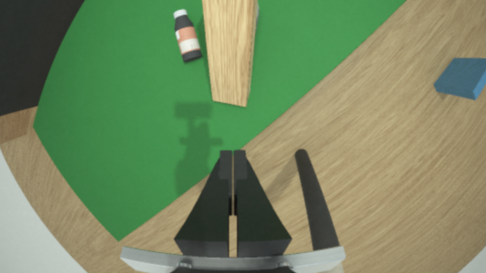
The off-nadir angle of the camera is 19 degrees.
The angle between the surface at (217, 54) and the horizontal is 41 degrees.
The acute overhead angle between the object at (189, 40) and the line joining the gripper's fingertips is 74 degrees.
